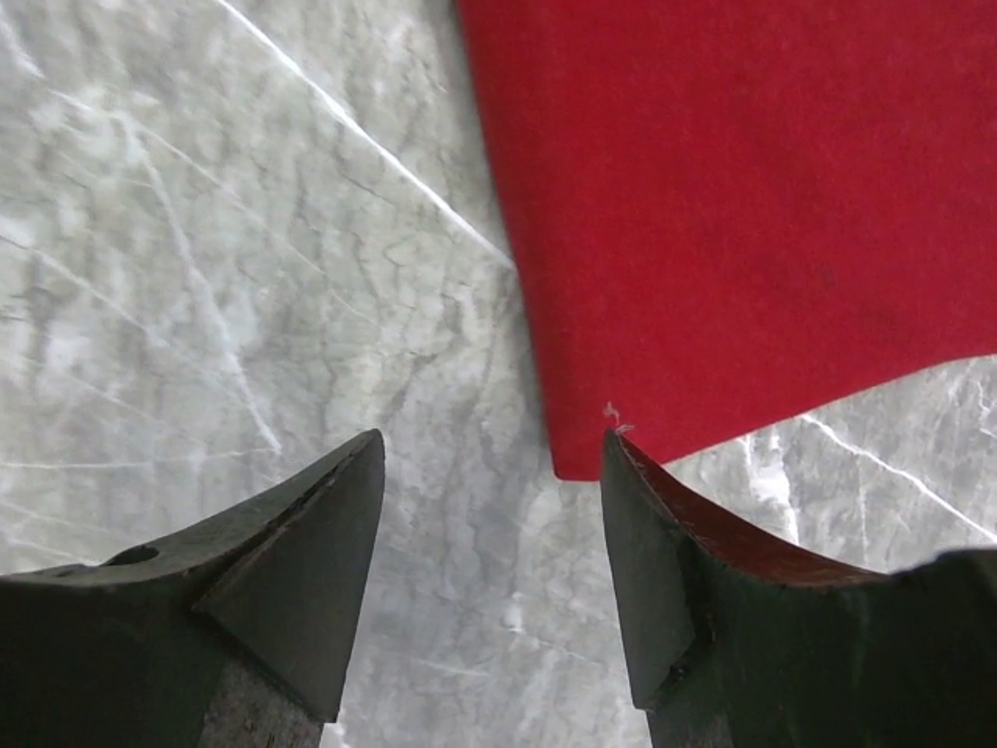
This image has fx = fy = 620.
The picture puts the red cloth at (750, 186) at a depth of 16.4 centimetres.
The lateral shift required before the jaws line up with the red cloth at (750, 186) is 6.9 centimetres right.
